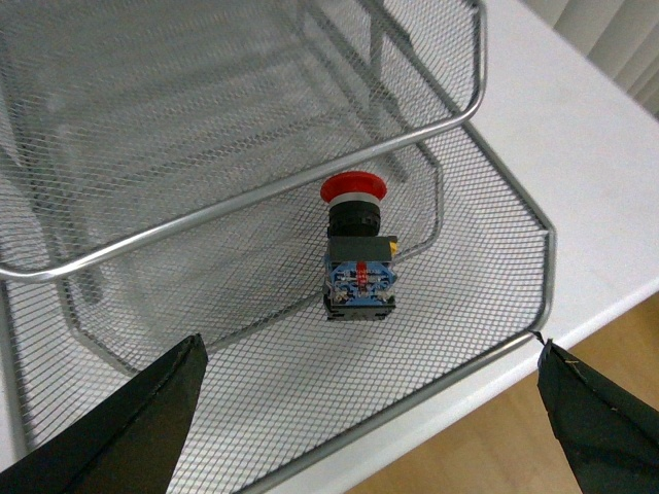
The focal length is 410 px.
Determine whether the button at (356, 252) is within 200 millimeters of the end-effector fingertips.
Yes.
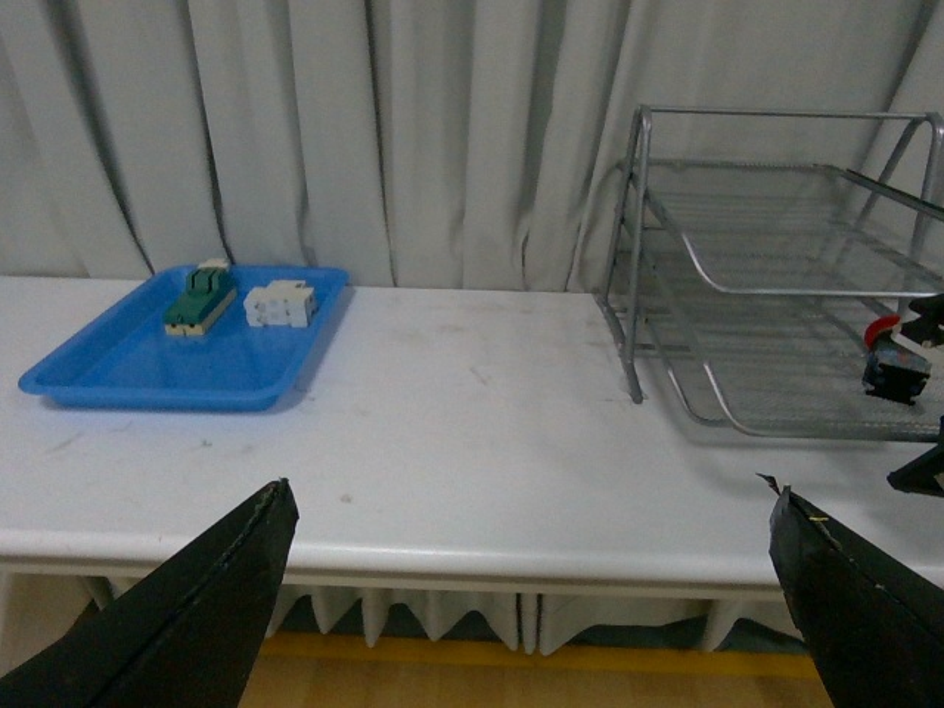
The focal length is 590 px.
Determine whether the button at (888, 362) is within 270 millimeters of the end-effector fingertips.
No.
